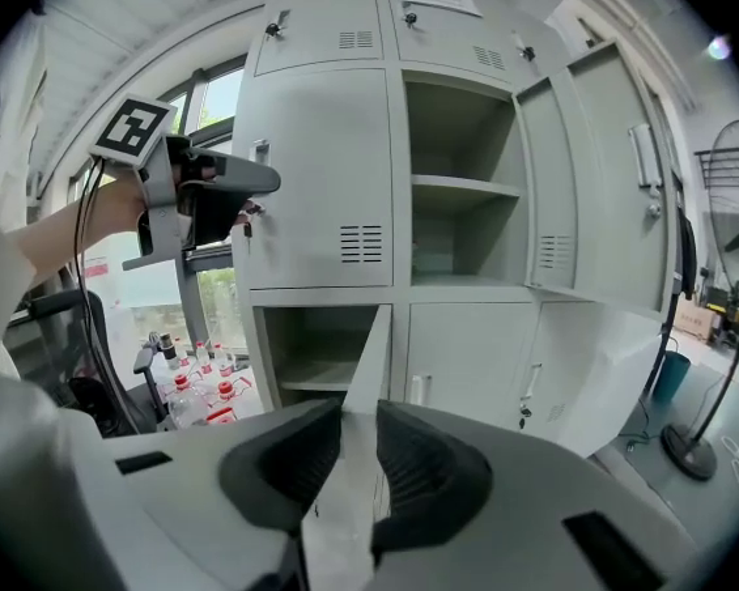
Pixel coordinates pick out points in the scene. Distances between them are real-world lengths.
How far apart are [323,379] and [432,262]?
1.851 feet

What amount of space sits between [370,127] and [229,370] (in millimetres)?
1242

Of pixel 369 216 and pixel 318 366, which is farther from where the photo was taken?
pixel 318 366

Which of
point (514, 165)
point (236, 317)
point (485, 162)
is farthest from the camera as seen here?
point (236, 317)

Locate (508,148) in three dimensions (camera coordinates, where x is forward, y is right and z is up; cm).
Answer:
(34.8, 32.3, 34.4)

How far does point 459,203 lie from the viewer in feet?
1.602

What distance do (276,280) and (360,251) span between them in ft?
0.505

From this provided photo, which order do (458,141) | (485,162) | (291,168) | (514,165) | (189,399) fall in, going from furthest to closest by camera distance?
1. (189,399)
2. (458,141)
3. (485,162)
4. (514,165)
5. (291,168)

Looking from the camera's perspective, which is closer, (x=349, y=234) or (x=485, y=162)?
(x=349, y=234)

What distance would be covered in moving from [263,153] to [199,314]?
4.400ft

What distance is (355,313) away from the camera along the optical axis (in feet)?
2.433

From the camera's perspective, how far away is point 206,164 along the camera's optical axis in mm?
130

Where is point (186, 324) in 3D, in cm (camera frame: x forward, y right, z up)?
(106.4, -127.9, -19.6)

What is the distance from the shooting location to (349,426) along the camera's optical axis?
102 mm

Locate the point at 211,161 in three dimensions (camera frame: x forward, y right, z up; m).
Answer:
(0.131, -0.144, 0.125)

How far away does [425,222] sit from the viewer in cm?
70.2

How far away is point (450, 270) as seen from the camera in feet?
2.431

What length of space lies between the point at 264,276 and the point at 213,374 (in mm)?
1012

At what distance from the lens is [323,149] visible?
0.283 meters

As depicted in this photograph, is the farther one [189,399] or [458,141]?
[189,399]

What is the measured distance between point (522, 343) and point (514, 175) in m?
0.369

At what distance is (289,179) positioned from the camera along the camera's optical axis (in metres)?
0.291

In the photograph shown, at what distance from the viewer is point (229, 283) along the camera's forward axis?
112.4cm
